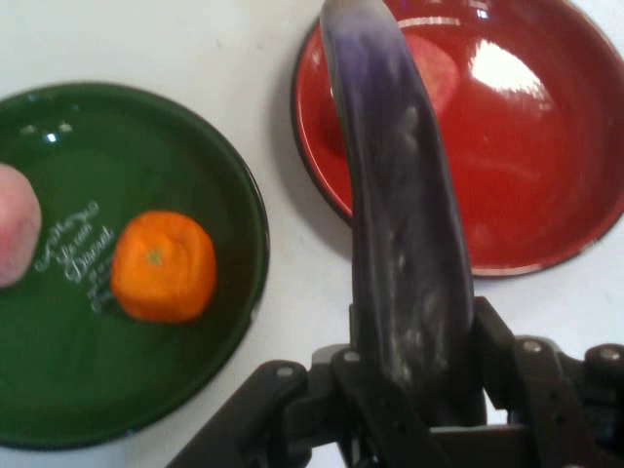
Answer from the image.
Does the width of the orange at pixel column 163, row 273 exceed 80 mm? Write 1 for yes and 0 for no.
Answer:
0
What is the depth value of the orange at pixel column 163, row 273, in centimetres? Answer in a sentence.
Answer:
In this image, the depth of the orange at pixel column 163, row 273 is roughly 32.5 cm.
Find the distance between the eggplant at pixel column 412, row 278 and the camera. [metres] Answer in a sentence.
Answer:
Relative to the camera, the eggplant at pixel column 412, row 278 sits at a depth of 0.165 m.
